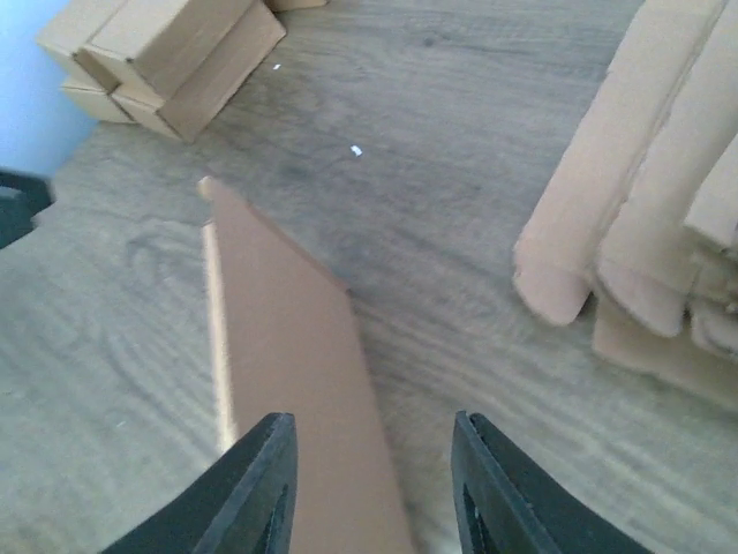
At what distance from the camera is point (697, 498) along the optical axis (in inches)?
9.36

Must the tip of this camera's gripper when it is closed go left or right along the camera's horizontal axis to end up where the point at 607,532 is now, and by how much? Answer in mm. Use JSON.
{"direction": "right", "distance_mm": 27}

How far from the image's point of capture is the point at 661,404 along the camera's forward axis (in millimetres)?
260

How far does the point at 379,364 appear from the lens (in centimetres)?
32.6

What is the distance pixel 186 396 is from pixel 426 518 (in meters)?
0.211

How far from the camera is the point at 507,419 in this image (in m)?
0.283

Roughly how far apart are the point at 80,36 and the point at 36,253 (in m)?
0.243

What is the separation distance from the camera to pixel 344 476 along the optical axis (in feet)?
0.743

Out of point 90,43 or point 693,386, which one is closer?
point 693,386

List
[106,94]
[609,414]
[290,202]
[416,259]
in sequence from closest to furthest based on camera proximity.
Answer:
1. [609,414]
2. [416,259]
3. [290,202]
4. [106,94]

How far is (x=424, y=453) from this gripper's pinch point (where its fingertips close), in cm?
21.4

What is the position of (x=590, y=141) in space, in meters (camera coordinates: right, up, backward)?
(0.173, 0.104, -0.345)

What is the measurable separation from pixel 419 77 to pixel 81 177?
0.423m

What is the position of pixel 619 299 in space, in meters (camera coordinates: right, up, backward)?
(0.147, -0.013, -0.260)

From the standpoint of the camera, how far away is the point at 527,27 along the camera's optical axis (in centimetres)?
42.3

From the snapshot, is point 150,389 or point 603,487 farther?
point 150,389

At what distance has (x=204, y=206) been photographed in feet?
1.495

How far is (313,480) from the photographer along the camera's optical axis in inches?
7.77

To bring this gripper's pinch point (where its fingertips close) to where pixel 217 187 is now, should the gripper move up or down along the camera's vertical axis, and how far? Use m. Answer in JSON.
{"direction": "up", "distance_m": 0.080}

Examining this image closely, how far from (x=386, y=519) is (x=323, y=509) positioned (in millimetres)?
72

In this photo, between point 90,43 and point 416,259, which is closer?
point 416,259

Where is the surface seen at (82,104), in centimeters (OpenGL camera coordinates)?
(-35.8, 21.7, -56.0)

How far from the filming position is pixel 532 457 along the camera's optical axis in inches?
10.63

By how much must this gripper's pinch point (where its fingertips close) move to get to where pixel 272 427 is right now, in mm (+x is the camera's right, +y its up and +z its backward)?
(-19, 7, 12)

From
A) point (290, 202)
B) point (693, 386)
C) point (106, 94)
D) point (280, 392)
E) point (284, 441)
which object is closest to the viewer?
point (284, 441)

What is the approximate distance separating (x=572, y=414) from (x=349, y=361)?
0.467ft

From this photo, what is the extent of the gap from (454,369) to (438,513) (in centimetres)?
8.9
